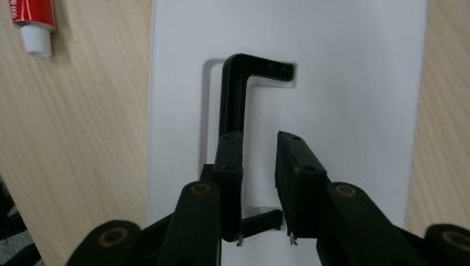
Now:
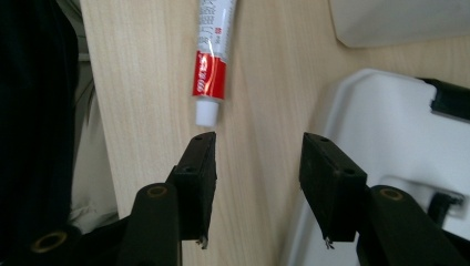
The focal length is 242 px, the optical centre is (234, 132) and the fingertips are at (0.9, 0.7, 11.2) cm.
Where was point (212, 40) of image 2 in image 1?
out of view
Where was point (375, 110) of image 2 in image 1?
out of view
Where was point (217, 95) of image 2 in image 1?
[42, 20]
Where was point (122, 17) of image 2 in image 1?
out of view
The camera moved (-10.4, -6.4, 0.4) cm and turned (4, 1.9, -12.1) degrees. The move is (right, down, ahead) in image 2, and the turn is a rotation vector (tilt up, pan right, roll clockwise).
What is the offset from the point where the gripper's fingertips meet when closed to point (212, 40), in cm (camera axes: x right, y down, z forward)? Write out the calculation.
Same point in image 1: out of view, so can't triangulate
Depth by eye ≈ 15.1 cm
Right of the camera = (x − centre x) × depth / focal length = (212 − 234) × 15.1 / 242 = -1.4 cm
Down from the camera = (y − centre y) × depth / focal length = (40 − 132) × 15.1 / 242 = -5.7 cm
Offset = (right, down, depth) − fingertips = (-1.4, -5.7, 15.1) − (0.9, 0.7, 11.2) = (-2.3, -6.4, 3.9) cm
Between the fingers? no
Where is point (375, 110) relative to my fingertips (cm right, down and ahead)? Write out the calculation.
Same point in image 1: out of view, so can't triangulate
Depth by eye ≈ 14.8 cm
Right of the camera = (x − centre x) × depth / focal length = (375 − 234) × 14.8 / 242 = 8.6 cm
Down from the camera = (y − centre y) × depth / focal length = (110 − 132) × 14.8 / 242 = -1.3 cm
Offset = (right, down, depth) − fingertips = (8.6, -1.3, 14.8) − (0.9, 0.7, 11.2) = (7.7, -2.0, 3.6) cm
Between the fingers? no
